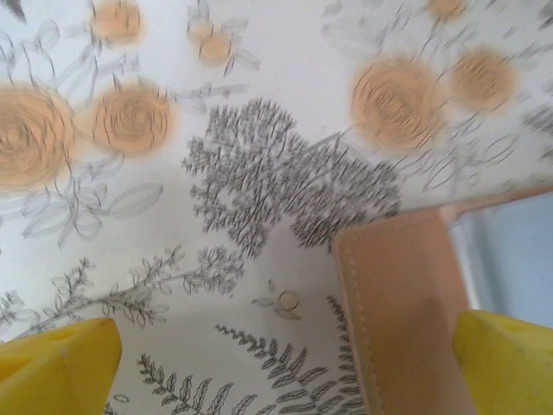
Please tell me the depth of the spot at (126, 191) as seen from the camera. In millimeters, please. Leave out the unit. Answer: 124
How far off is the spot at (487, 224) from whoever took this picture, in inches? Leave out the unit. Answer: 5.5
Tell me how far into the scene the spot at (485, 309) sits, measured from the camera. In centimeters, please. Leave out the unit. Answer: 13.6
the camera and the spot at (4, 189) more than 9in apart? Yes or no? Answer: No.
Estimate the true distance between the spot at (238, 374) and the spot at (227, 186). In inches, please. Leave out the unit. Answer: 2.8
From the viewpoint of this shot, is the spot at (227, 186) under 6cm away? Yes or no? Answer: No.
